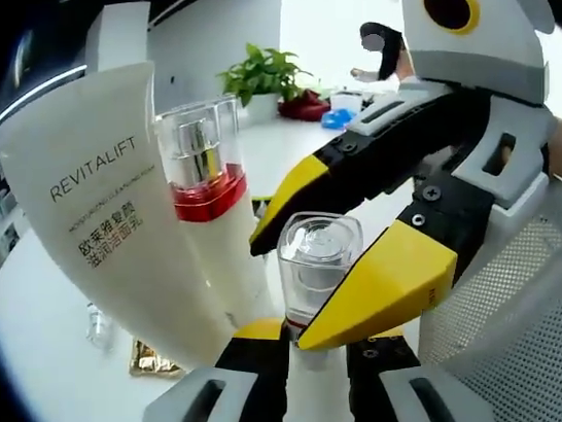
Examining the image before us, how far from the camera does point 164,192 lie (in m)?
0.071

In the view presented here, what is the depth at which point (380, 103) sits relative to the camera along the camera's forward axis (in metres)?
0.095

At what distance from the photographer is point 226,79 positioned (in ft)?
2.717

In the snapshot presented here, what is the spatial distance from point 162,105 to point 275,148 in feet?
10.003

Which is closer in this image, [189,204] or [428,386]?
[428,386]

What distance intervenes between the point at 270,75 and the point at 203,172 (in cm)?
80.9

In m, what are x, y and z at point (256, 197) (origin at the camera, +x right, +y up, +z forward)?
(-0.038, 0.022, 0.338)

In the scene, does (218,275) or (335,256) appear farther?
(218,275)

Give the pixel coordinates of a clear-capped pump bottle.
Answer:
(198, 168)

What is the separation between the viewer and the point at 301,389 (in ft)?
0.378

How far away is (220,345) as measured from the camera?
10.5 cm

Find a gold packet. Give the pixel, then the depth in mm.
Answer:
(150, 363), 129 mm

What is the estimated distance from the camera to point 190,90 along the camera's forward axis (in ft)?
7.830

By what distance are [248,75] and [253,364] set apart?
96.9 cm

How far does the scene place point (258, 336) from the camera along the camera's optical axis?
0.280ft

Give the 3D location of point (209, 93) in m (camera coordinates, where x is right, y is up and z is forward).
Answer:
(-0.937, 1.473, 2.358)

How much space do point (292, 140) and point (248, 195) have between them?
0.533 metres

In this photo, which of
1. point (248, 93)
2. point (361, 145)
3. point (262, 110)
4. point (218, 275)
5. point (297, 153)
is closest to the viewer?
point (361, 145)

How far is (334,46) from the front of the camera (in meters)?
1.680

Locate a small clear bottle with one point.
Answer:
(316, 270)

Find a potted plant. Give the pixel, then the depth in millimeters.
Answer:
[264, 74], 727 millimeters

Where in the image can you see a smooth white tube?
[115,209]
